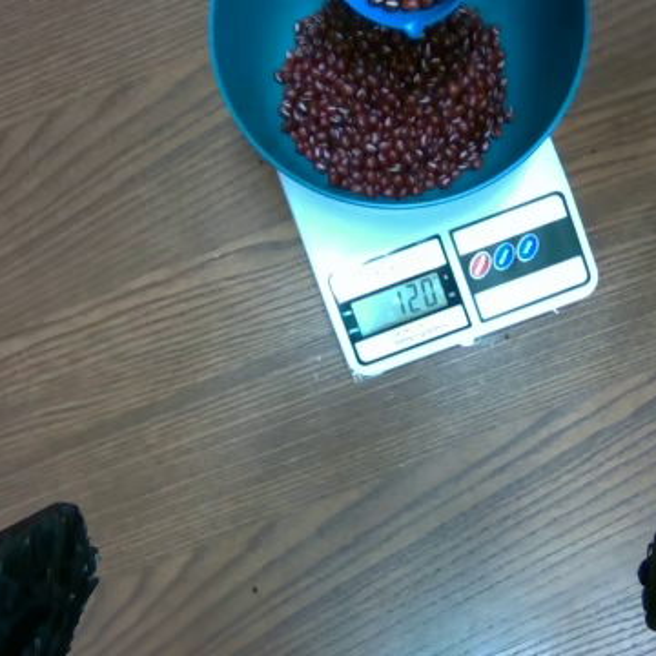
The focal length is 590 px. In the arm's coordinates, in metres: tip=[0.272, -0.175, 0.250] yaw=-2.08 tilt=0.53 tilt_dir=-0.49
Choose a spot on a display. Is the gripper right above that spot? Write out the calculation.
Display: at (412, 299)
Where the gripper would land: (383, 416)
Offset right in the image ≈ 0.016 m
Offset up in the image ≈ 0.067 m
Image right, in the arm's axes = (cos(yaw), sin(yaw)) = (cos(-2.08), sin(-2.08)) = (-0.487, -0.873)
Image up, in the arm's axes = (-sin(yaw), cos(yaw)) = (0.873, -0.487)
Move = offset right × image right + offset up × image up = 0.016 × (-0.487, -0.873) + 0.067 × (0.873, -0.487) = (0.051, -0.047) m
Target = tip + move = (0.272, -0.175) + (0.051, -0.047) = (0.323, -0.222) m
Length of the move = √(0.051² + (-0.047)²) = 0.069 m
Lined up (within 0.02 m)? 0.069 ≥ 0.02, so no
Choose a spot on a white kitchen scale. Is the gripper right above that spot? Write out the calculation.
White kitchen scale: at (449, 270)
Where the gripper would land: (383, 416)
Offset right in the image ≈ 0.037 m
Offset up in the image ≈ 0.084 m
Image right, in the arm's axes = (cos(yaw), sin(yaw)) = (cos(-2.08), sin(-2.08)) = (-0.487, -0.873)
Image up, in the arm's axes = (-sin(yaw), cos(yaw)) = (0.873, -0.487)
Move = offset right × image right + offset up × image up = 0.037 × (-0.487, -0.873) + 0.084 × (0.873, -0.487) = (0.055, -0.073) m
Target = tip + move = (0.272, -0.175) + (0.055, -0.073) = (0.327, -0.248) m
Length of the move = √(0.055² + (-0.073)²) = 0.091 m
Lined up (within 0.02 m)? 0.091 ≥ 0.02, so no
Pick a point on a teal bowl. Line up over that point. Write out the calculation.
Teal bowl: at (543, 26)
Where the gripper would land: (383, 416)
Offset right in the image ≈ 0.079 m
Offset up in the image ≈ 0.199 m
Image right, in the arm's axes = (cos(yaw), sin(yaw)) = (cos(-2.08), sin(-2.08)) = (-0.487, -0.873)
Image up, in the arm's axes = (-sin(yaw), cos(yaw)) = (0.873, -0.487)
Move = offset right × image right + offset up × image up = 0.079 × (-0.487, -0.873) + 0.199 × (0.873, -0.487) = (0.135, -0.166) m
Target = tip + move = (0.272, -0.175) + (0.135, -0.166) = (0.407, -0.341) m
Length of the move = √(0.135² + (-0.166)²) = 0.214 m
Lined up before the move (within 0.02 m)? 0.214 ≥ 0.02, so no
